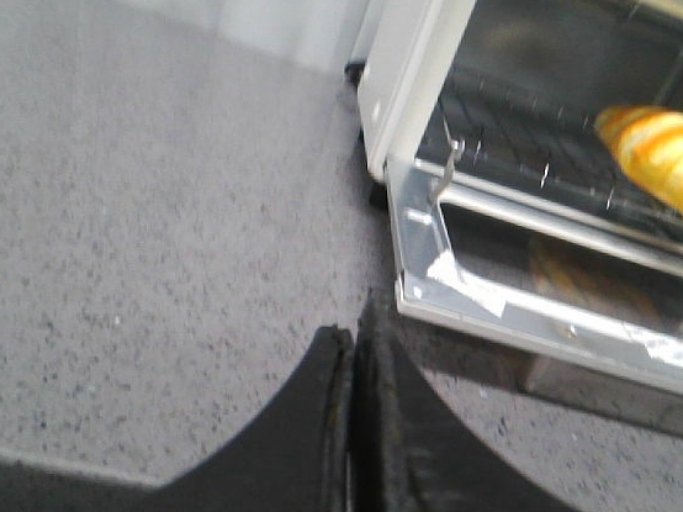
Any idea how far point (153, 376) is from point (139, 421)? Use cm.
2.1 cm.
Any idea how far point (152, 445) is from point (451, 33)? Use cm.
27.4 cm.
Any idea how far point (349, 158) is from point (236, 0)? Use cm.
32.1 cm.
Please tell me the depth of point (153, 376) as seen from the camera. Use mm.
220 mm.
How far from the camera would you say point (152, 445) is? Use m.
0.195 m.
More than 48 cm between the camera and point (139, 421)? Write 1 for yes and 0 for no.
0
